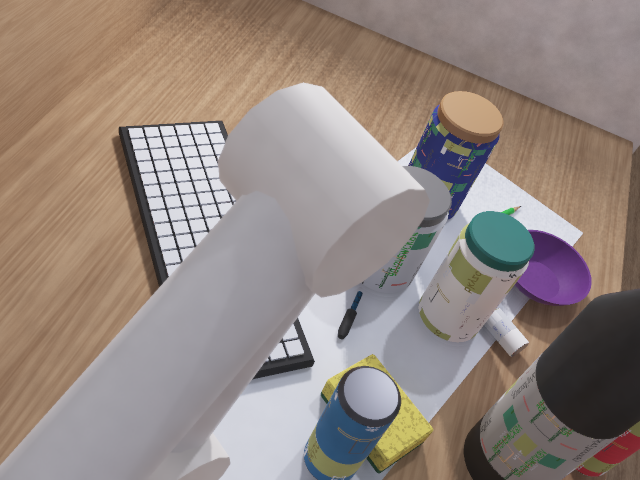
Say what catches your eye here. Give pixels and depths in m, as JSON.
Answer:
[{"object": "bowl", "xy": [554, 272], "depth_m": 0.876}, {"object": "jar", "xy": [476, 275], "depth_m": 0.686}]

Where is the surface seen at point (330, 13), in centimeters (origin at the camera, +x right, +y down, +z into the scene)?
(1.7, -36.9, 114.0)

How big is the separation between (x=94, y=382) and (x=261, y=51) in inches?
31.10

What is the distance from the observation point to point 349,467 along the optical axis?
0.607m

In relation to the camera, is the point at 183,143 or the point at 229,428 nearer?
the point at 229,428

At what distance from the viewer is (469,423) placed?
2.354 ft

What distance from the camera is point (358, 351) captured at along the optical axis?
740 millimetres

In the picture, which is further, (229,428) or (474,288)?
(474,288)

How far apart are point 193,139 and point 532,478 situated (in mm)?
538

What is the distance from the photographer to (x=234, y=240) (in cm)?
32.9

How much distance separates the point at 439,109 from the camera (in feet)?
2.616

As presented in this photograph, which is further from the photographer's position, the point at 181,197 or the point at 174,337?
the point at 181,197

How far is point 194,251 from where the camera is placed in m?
0.343

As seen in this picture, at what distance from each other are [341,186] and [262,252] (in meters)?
0.048

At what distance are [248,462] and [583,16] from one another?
0.779m

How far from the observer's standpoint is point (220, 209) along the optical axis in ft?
2.613

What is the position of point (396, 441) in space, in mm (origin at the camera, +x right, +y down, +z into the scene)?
(71, 187, 650)

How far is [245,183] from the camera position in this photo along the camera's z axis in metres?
0.345
